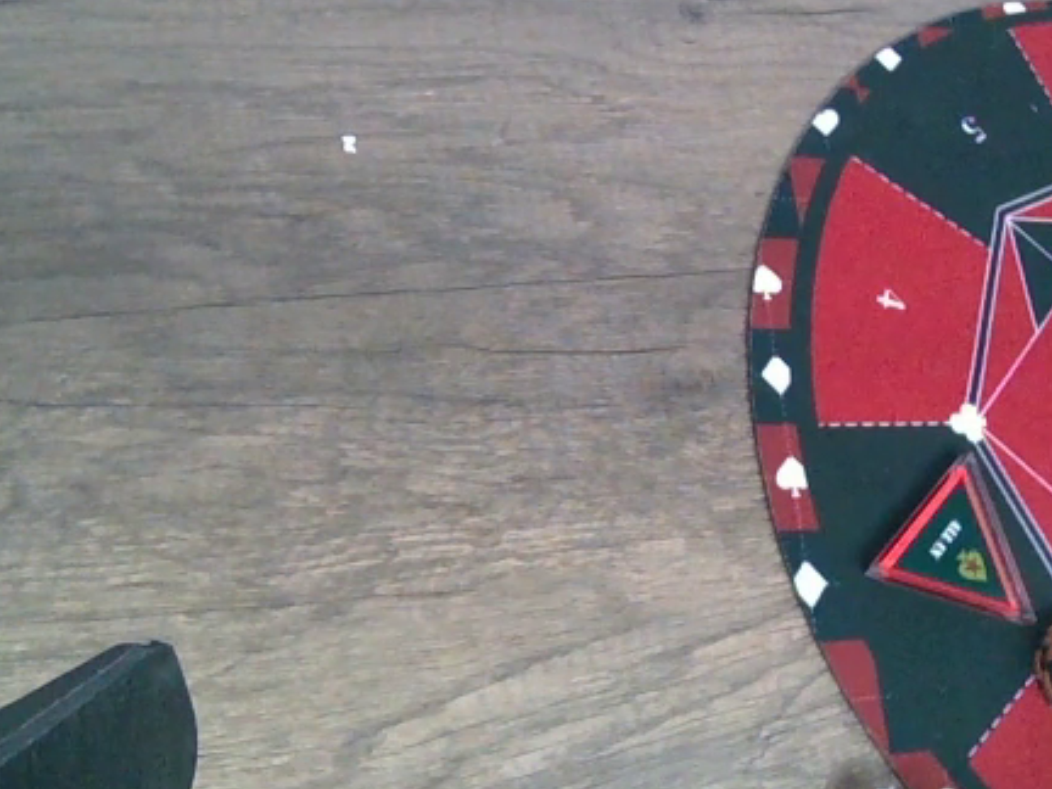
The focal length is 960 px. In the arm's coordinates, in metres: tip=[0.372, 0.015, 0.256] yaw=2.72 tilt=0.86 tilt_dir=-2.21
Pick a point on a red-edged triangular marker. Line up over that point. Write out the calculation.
Red-edged triangular marker: at (948, 551)
Spot straight below the gripper: (453, 736)
Gap right in the image: about 0.190 m
Gap up in the image: about 0.068 m
Image right, in the arm's axes = (cos(yaw), sin(yaw)) = (cos(2.72), sin(2.72)) = (-0.912, 0.409)
Image up, in the arm's axes = (-sin(yaw), cos(yaw)) = (-0.409, -0.912)
Move = gap right * image right + gap up * image up = 0.190 * (-0.912, 0.409) + 0.068 * (-0.409, -0.912) = (-0.201, 0.016) m
Goal = tip + move = (0.372, 0.015) + (-0.201, 0.016) = (0.171, 0.031) m
Distance to move = sqrt((-0.201)^2 + 0.016^2) = 0.202 m
Lined up before the move (within 0.02 m)? 0.202 >= 0.02, so no
